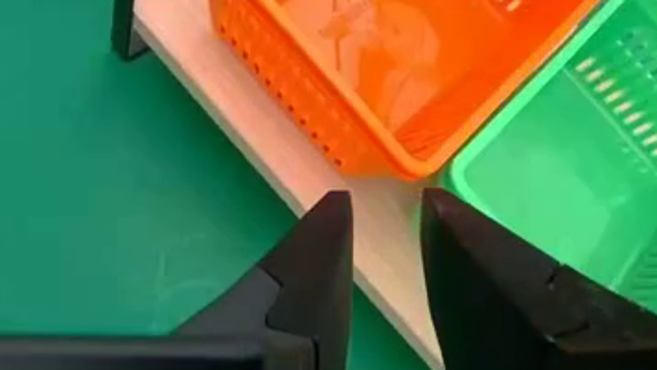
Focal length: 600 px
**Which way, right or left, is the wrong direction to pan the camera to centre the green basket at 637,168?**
left

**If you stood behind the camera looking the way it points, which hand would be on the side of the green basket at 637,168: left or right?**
right

